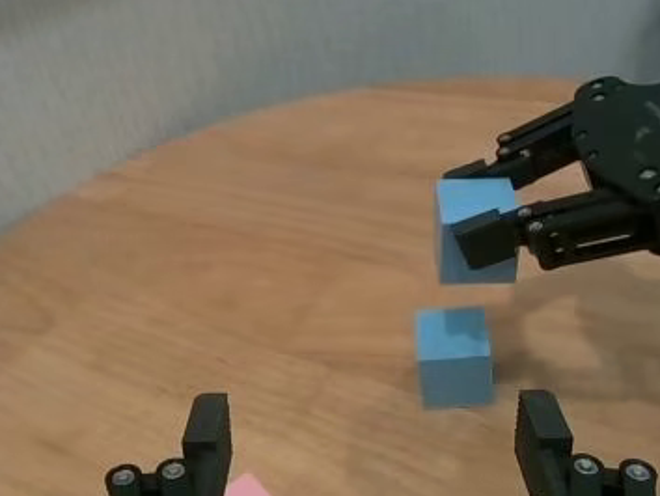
<question>How wide is the blue block located at (453, 336), for grasping purposes? A rough figure will do.</question>
<answer>29 millimeters.</answer>
<question>Could you tell me how long the blue block located at (453, 336) is in the real world? A rough figure will do.</question>
<answer>40 millimeters.</answer>
